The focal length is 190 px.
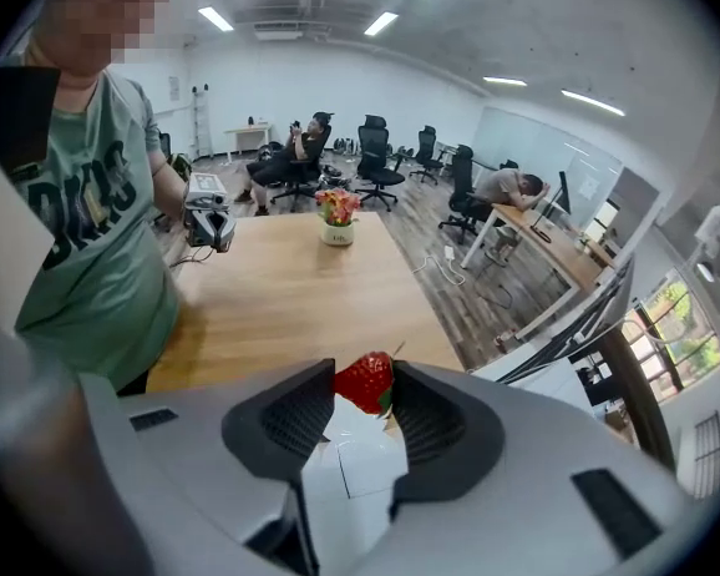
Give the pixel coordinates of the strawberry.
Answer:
[366, 383]

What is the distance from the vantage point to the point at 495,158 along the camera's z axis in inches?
148.15

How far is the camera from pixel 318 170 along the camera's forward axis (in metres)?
1.954

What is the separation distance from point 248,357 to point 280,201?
93.07 inches

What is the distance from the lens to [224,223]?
0.328 metres

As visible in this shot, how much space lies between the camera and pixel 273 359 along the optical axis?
402 mm

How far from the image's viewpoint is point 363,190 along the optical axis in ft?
8.389

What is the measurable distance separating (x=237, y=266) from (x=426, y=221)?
244.8 cm

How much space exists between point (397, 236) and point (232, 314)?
6.300ft

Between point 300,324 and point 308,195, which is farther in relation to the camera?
point 308,195

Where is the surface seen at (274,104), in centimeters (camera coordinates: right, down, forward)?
(-199.5, -407.3, 284.6)

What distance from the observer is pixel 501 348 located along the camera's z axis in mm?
1309

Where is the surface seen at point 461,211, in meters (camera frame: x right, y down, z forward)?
(1.275, -0.941, 2.034)

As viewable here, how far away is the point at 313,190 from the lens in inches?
94.19

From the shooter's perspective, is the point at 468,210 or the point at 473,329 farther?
the point at 468,210

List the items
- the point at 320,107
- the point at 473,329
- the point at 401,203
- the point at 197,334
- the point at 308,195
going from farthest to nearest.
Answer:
the point at 320,107
the point at 401,203
the point at 308,195
the point at 473,329
the point at 197,334

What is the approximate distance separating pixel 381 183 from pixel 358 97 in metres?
3.380

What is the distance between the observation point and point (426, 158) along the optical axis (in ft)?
11.036
